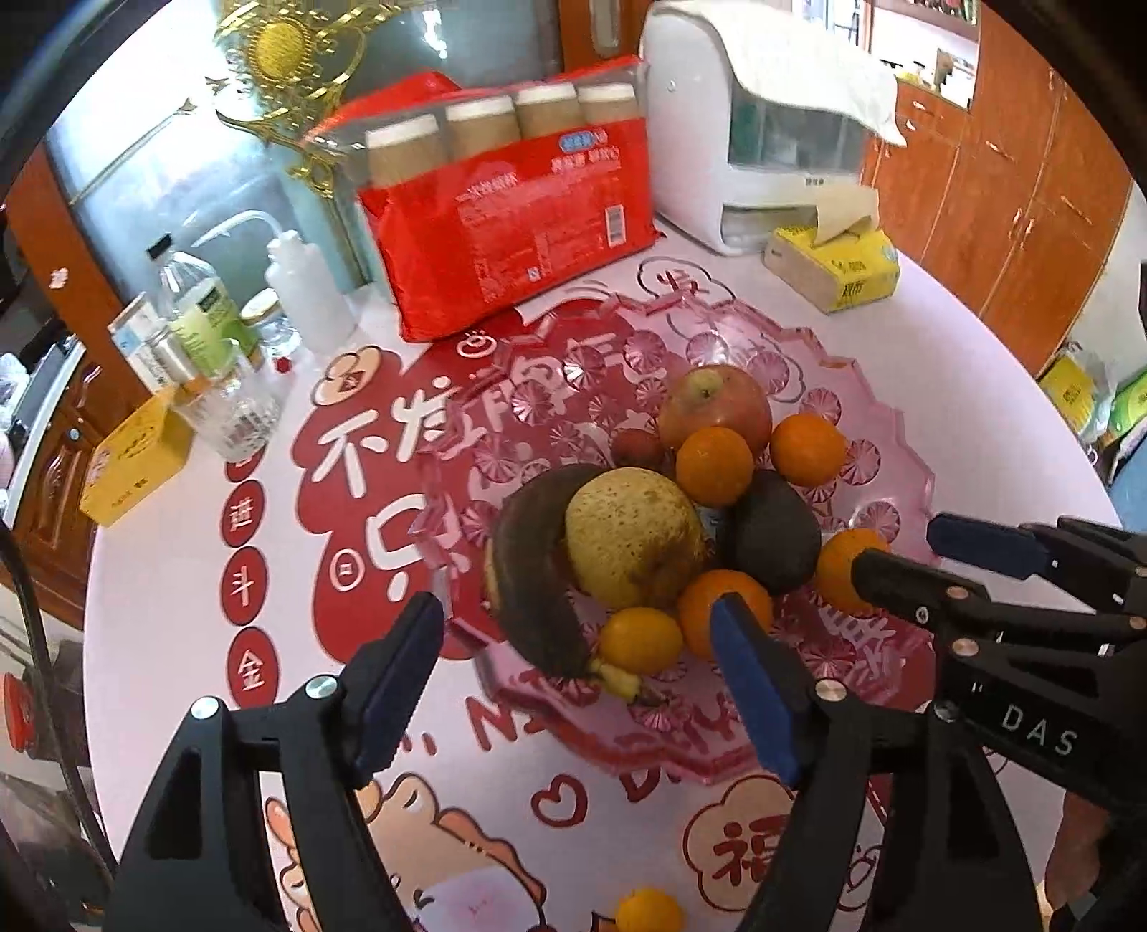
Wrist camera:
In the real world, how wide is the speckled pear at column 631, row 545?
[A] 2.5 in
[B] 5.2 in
A

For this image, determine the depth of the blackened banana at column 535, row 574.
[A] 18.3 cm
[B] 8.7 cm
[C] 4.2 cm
A

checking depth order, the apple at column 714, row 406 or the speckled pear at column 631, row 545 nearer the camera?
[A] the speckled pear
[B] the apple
A

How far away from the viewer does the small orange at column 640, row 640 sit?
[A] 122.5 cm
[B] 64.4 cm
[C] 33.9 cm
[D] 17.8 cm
D

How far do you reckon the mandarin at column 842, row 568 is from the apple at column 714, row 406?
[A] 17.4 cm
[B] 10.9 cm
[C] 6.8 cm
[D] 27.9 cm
B

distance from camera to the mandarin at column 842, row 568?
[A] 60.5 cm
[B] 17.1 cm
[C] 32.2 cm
B

